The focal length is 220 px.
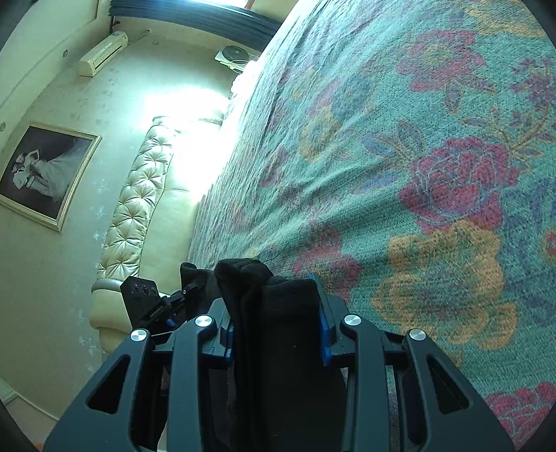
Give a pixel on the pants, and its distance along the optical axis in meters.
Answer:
[263,299], 0.092 meters

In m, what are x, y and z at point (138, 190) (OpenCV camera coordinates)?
(-0.874, -0.220, 1.157)

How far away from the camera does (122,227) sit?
1063 mm

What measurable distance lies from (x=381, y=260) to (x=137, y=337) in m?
0.130

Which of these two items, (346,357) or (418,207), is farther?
(418,207)

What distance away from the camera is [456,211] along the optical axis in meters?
0.081

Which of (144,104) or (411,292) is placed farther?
(144,104)

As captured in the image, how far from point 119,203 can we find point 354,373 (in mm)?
1508

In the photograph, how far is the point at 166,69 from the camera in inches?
69.70

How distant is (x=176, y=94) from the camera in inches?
67.18

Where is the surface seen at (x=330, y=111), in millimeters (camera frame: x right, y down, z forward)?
(56, -122, 207)

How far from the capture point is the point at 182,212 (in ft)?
3.864

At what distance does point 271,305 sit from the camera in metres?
0.088

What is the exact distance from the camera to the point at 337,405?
0.220 feet

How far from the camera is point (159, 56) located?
178.5 centimetres

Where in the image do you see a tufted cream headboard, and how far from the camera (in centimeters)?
(135, 214), 110.4 centimeters

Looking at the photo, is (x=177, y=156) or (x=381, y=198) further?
(x=177, y=156)

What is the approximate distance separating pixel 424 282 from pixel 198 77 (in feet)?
8.631

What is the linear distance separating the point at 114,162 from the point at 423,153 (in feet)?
6.323
